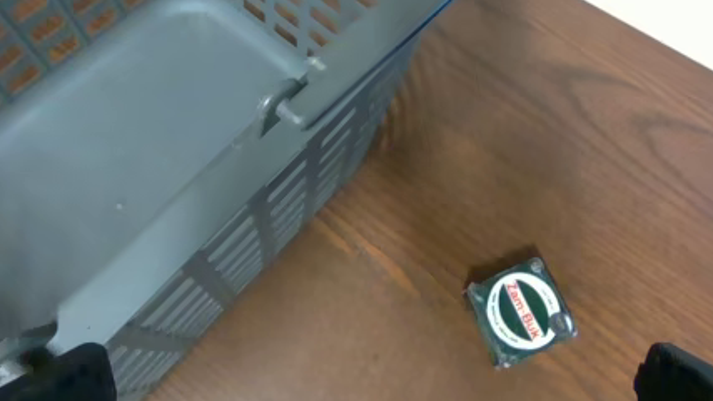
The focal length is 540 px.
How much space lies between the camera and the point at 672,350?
84 millimetres

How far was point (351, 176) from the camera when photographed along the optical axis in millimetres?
451

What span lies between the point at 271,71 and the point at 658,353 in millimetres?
430

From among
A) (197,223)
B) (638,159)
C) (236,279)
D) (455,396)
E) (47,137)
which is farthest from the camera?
(638,159)

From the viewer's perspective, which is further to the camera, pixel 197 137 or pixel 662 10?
pixel 662 10

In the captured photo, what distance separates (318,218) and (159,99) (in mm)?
169

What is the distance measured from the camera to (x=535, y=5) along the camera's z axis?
528 millimetres

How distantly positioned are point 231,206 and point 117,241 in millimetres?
292

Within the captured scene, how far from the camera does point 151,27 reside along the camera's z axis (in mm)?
482

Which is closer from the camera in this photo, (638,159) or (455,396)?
(455,396)

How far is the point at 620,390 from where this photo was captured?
1.332ft

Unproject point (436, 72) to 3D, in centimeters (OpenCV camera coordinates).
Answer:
(7.4, -11.8, 49.3)

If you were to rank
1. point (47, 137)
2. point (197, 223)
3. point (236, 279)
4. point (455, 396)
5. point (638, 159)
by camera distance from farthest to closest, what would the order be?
1. point (638, 159)
2. point (47, 137)
3. point (455, 396)
4. point (236, 279)
5. point (197, 223)

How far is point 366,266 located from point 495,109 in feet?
0.611

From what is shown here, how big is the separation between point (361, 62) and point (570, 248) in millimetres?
328

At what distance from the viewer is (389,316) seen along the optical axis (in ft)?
1.362

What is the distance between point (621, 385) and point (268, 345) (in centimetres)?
26.8

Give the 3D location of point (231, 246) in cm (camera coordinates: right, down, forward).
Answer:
(-5.8, 2.1, 25.4)

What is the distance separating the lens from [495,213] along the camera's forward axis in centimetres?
44.9

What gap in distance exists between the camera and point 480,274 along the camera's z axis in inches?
16.95

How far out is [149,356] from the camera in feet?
0.931

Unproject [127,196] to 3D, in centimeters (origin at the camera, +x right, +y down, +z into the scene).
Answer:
(-17.9, -0.4, 42.9)

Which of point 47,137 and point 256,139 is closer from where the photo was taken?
point 256,139
